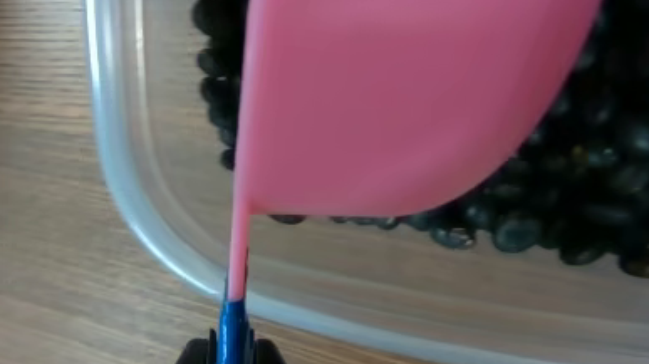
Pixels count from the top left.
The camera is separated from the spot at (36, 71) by 20.0 cm.
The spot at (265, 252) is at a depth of 19.6 cm.
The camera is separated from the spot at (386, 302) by 19.0 cm.
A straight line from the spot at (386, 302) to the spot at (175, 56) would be 11.2 cm long.
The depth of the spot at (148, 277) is 21.2 cm.
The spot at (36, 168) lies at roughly 21.2 cm from the camera.
